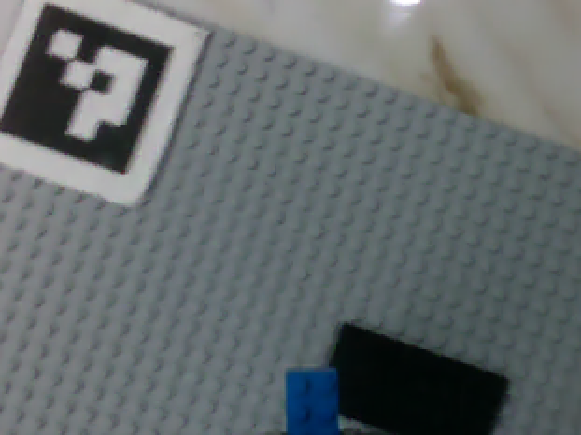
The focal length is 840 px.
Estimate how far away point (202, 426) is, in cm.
30.3
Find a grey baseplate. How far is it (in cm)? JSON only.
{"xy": [111, 323], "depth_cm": 30.6}
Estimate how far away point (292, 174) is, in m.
0.310
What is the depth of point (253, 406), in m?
0.306
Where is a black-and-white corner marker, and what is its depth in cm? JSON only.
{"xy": [83, 103], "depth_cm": 30.8}
